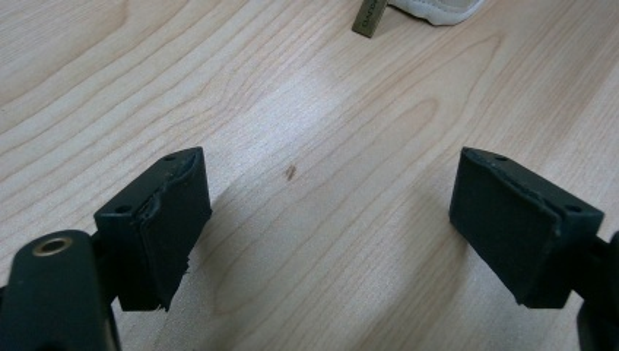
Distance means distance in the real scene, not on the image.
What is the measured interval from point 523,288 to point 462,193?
0.091 ft

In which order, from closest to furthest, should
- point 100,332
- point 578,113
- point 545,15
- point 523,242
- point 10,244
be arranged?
point 100,332 → point 523,242 → point 10,244 → point 578,113 → point 545,15

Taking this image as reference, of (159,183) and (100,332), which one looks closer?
(100,332)

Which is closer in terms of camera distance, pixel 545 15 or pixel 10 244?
pixel 10 244

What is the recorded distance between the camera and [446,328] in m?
0.090

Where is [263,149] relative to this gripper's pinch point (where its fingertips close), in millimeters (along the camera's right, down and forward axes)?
(-21, -5, 5)

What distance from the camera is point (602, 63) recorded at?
0.131m

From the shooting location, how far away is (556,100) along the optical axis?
0.123 metres

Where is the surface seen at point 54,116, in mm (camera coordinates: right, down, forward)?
(-95, -22, 118)

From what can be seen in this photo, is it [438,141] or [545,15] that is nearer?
[438,141]

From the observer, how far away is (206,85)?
0.124 metres

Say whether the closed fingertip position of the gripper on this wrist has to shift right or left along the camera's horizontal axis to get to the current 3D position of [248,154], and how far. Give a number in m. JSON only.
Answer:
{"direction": "left", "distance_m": 0.026}

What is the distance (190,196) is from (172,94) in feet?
0.196

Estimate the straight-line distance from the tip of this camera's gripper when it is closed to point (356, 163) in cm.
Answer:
1.2

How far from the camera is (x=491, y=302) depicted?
9.3cm

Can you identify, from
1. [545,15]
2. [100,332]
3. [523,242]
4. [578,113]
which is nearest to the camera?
[100,332]

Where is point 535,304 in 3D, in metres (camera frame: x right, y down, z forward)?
(0.047, 0.027, 0.065)

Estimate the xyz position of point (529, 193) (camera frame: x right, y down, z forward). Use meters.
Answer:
(0.044, 0.004, 0.063)

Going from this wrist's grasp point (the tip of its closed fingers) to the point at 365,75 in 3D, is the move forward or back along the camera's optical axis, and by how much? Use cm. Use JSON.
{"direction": "forward", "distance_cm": 1.9}

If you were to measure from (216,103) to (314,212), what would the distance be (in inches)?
2.24

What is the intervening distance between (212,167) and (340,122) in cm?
4.9

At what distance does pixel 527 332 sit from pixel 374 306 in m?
0.044

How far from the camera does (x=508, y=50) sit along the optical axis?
0.439ft

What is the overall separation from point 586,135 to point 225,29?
149mm

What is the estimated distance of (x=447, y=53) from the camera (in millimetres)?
133

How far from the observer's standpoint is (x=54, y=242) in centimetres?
6.1

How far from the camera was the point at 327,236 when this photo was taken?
0.100m
